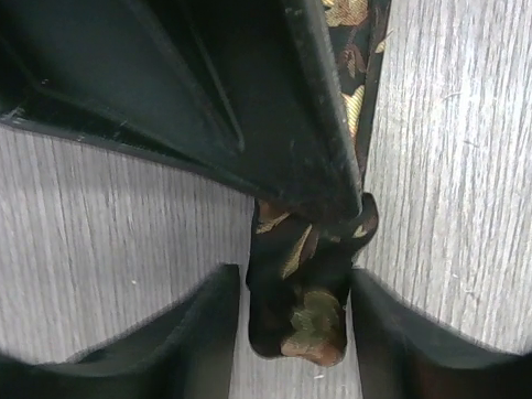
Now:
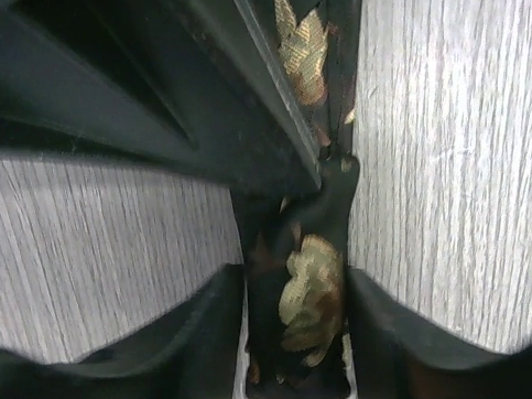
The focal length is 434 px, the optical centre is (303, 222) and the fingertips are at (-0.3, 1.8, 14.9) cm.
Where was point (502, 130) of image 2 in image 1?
[505, 80]
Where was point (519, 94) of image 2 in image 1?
[523, 45]
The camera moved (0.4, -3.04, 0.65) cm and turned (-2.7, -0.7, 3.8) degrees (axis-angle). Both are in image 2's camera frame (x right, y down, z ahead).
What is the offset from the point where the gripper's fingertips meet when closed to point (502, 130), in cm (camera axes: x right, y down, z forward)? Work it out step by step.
Same point in image 1: (505, 80)
Lens distortion: small
Without the rotation = (505, 80) rotated by (2.7, 0.7, -3.8) degrees = (504, 42)
Shift in y = 42 - 130 = -88 px
Pixels from centre = 42 - 222 = -180 px
Depth = (focal length × move down - pixels from centre × move ahead) / shift = (434 × (-3.04) - (-180) × 0.65) / (-88) = (-1319.36 - (-117)) / (-88) = -1202.36 / (-88) = 13.7 cm
Right of the camera = (x - centre x) × depth / focal length = (502 - 303) × 13.7 / 434 = 6.3 cm
Down from the camera = (y - centre y) × depth / focal length = (130 - 222) × 13.7 / 434 = -2.9 cm
Offset = (right, down, depth) - fingertips = (6.3, -2.9, 13.7) - (-0.3, 1.8, 14.9) = (6.6, -4.7, -1.2) cm
Is that point where the fingertips would close? no
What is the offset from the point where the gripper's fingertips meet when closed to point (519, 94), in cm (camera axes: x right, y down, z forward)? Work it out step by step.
Same point in image 1: (523, 45)
Lens distortion: small
Without the rotation = (523, 45) rotated by (2.7, 0.7, -3.8) degrees = (521, 5)
Shift in y = 5 - 94 = -89 px
Pixels from centre = 5 - 222 = -217 px
Depth = (focal length × move down - pixels from centre × move ahead) / shift = (434 × (-3.04) - (-217) × 0.65) / (-89) = (-1319.36 - (-141.05)) / (-89) = -1178.31 / (-89) = 13.2 cm
Right of the camera = (x - centre x) × depth / focal length = (519 - 303) × 13.2 / 434 = 6.6 cm
Down from the camera = (y - centre y) × depth / focal length = (94 - 222) × 13.2 / 434 = -3.9 cm
Offset = (right, down, depth) - fingertips = (6.6, -3.9, 13.2) - (-0.3, 1.8, 14.9) = (6.9, -5.7, -1.7) cm
Is that point where the fingertips would close? no
